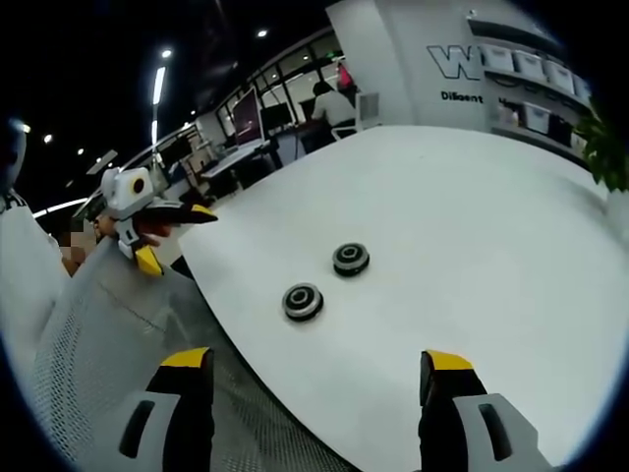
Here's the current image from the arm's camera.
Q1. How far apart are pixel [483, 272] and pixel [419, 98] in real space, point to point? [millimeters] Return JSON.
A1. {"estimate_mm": 2383}

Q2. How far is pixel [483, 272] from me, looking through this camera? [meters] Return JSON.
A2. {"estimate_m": 0.179}

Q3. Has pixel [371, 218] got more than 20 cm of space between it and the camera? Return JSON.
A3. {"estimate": true}

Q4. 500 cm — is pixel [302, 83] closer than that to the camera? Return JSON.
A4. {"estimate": true}

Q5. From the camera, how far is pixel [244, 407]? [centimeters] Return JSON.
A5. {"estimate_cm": 14.9}

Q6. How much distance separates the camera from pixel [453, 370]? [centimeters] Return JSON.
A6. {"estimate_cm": 7.0}

